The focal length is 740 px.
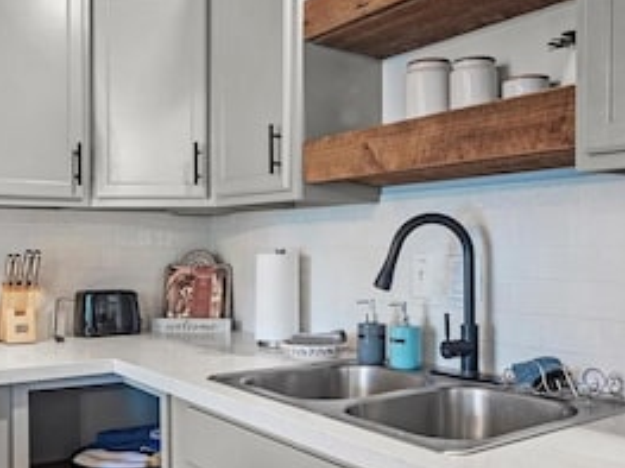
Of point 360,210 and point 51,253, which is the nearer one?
point 360,210

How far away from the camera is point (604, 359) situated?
1655 millimetres

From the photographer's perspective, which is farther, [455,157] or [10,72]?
[10,72]

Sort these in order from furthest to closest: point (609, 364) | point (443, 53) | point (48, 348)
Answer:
point (48, 348), point (443, 53), point (609, 364)

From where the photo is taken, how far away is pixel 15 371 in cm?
207

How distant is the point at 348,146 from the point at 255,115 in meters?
0.45

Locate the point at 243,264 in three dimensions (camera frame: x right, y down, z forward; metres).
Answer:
(-0.27, 0.12, 2.95)

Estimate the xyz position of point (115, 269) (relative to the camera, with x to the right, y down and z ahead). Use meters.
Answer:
(-0.77, 0.14, 2.92)

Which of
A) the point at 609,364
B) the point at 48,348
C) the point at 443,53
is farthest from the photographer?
the point at 48,348

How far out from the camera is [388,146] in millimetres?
1857

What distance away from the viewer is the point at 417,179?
202 centimetres

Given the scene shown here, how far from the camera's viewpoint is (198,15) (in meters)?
2.59

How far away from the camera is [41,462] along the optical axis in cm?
264

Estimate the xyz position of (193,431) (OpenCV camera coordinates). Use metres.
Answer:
(-0.29, 0.49, 1.84)

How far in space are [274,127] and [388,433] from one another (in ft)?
3.82

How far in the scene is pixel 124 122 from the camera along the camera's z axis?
2.61 m

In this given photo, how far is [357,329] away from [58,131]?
1.22m

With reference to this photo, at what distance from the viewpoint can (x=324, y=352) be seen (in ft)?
7.23

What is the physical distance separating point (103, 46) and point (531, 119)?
166 centimetres

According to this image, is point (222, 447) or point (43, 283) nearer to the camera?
point (222, 447)

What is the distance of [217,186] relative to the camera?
8.27ft

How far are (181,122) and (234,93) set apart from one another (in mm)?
287

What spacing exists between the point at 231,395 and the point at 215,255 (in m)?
1.46
